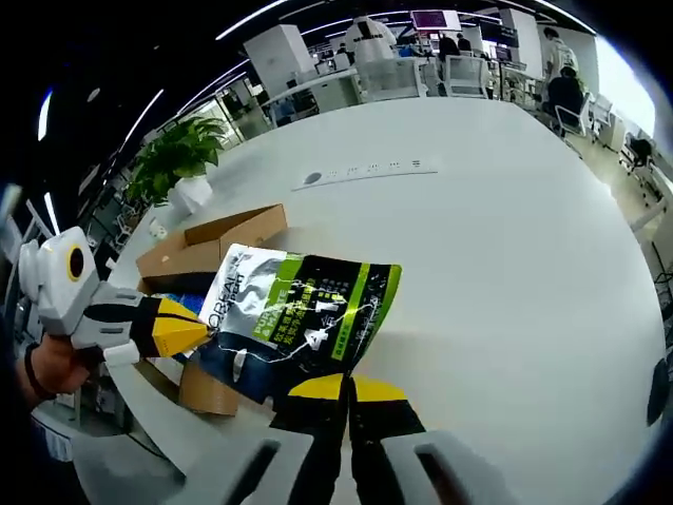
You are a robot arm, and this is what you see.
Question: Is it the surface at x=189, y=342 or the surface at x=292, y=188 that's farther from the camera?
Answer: The surface at x=292, y=188.

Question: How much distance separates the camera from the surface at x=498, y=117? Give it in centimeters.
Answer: About 44.7 cm.

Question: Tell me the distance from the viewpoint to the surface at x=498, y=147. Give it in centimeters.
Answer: About 34.9 cm.

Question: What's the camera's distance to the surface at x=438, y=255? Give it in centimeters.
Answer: About 24.4 cm.

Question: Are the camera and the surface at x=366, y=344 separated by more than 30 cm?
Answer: No.

